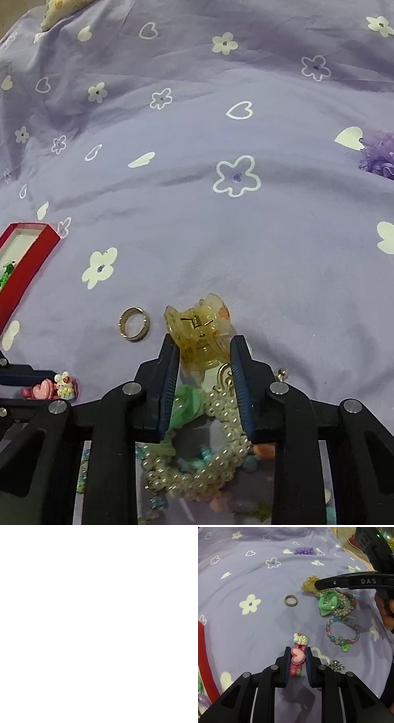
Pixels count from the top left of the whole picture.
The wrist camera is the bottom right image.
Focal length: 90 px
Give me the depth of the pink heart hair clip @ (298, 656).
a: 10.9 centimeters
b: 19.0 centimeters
a
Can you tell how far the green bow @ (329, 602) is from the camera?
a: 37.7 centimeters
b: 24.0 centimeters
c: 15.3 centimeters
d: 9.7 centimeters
c
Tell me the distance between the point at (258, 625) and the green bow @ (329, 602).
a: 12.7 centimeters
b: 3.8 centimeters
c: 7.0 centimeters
a
